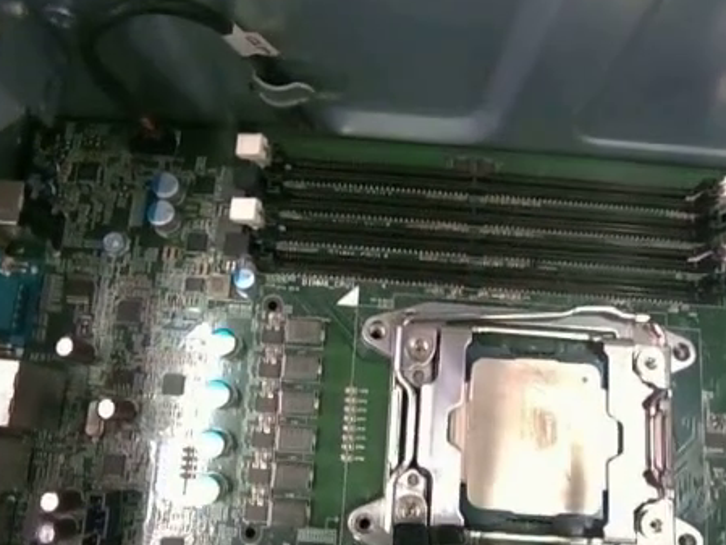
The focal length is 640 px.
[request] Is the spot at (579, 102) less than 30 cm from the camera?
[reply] yep
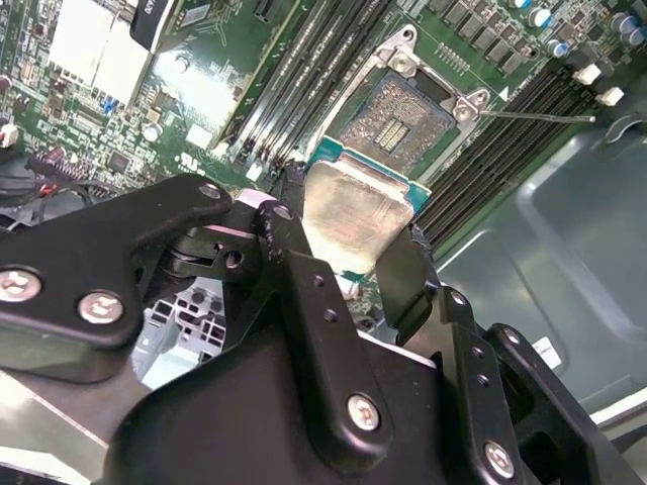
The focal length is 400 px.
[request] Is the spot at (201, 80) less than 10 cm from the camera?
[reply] nope
